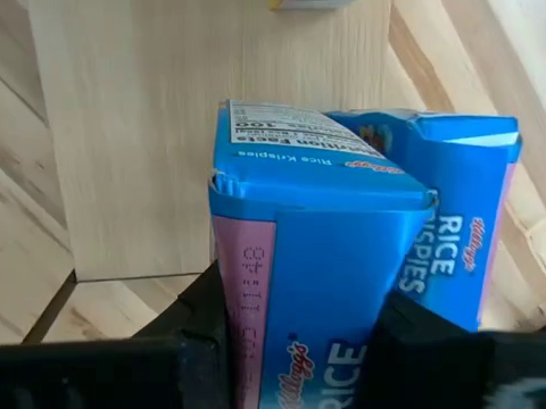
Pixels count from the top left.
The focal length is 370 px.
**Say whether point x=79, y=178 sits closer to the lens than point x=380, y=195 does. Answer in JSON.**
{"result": false}

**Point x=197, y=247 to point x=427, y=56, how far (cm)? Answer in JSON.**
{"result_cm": 20.6}

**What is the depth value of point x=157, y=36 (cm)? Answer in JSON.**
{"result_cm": 19.2}

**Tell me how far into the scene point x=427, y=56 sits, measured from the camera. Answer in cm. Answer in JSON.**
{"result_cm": 26.5}

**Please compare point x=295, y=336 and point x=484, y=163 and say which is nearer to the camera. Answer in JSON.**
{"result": "point x=295, y=336"}

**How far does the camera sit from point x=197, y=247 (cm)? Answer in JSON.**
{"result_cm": 23.4}

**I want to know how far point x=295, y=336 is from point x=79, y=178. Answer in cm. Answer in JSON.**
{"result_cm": 18.6}

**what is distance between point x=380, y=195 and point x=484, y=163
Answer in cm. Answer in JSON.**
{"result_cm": 5.7}

